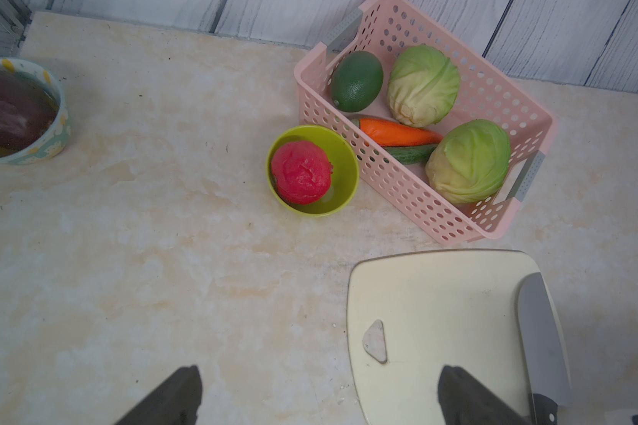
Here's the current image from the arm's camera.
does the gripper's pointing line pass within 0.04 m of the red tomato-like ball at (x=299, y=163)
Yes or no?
Yes.
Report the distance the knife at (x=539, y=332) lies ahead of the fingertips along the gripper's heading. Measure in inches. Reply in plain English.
For the fingertips to be even with the knife at (x=539, y=332), the arm must advance 7.1 in.
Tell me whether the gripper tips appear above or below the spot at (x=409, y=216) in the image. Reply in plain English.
The gripper tips appear below the spot at (x=409, y=216) in the image.
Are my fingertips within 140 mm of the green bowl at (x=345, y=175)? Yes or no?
No.
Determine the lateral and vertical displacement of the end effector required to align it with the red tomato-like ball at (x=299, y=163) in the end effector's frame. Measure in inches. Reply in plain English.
To center the red tomato-like ball at (x=299, y=163) on the tool axis, the gripper moves 0.5 in left and 0.8 in up.
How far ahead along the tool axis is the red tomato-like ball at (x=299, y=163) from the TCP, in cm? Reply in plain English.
Depth-wise, along the approach, the red tomato-like ball at (x=299, y=163) lies in front of the fingers by 21.5 cm.
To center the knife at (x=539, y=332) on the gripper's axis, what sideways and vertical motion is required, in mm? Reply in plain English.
To line the gripper up with the knife at (x=539, y=332) in its own frame, it should move 298 mm right and 178 mm down.
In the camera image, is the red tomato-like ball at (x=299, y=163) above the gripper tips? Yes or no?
Yes.
